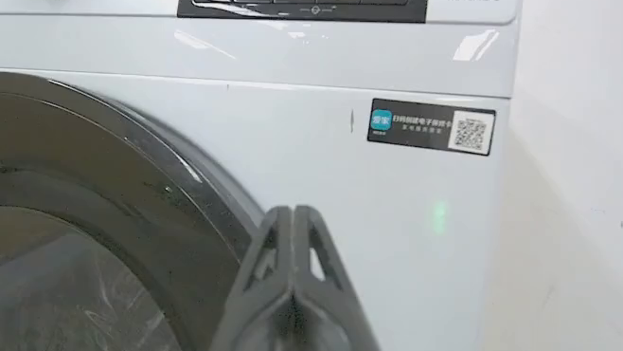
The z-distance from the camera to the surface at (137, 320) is 35 centimeters.
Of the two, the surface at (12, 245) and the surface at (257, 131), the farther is the surface at (12, 245).
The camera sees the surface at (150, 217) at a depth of 26 centimeters.
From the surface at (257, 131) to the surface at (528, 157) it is 58 centimeters.
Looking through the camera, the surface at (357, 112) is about 27 centimeters away.
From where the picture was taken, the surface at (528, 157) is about 73 centimeters away.
